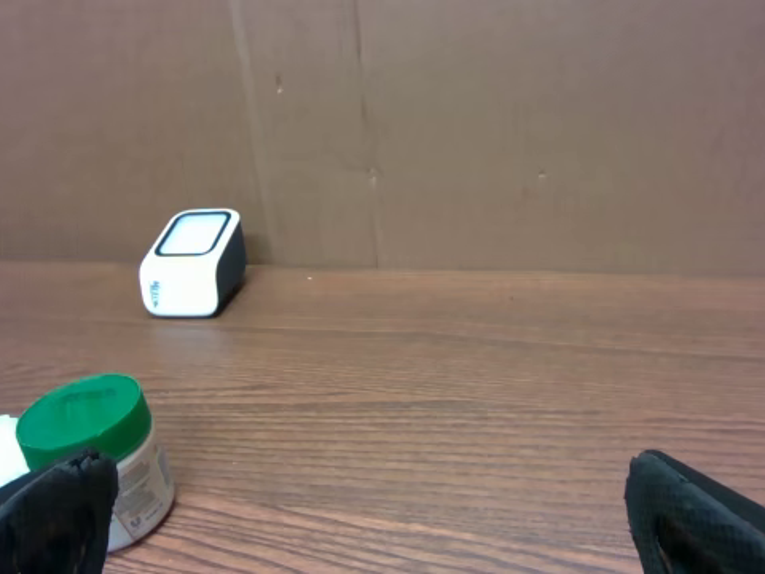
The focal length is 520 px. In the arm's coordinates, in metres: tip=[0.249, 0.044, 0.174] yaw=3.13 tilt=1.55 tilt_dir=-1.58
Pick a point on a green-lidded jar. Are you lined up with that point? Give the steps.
Green-lidded jar: pixel (93, 413)
Spot straight below the gripper: below the image
Error right in the image: about -0.170 m
Error up in the image: about 0.155 m
Image right, in the arm's axes = (cos(yaw), sin(yaw)) = (cos(3.13), sin(3.13)) = (-1.000, 0.012)
Image up, in the arm's axes = (-sin(yaw), cos(yaw)) = (-0.012, -1.000)
Move = error right * image right + error up * image up = -0.170 * (-1.000, 0.012) + 0.155 * (-0.012, -1.000) = (0.168, -0.157) m
Goal = tip + move = (0.249, 0.044) + (0.168, -0.157) = (0.417, -0.113) m
Distance to move = sqrt(0.168^2 + (-0.157)^2) = 0.230 m
Lined up (within 0.02 m)? 0.230 >= 0.02, so no
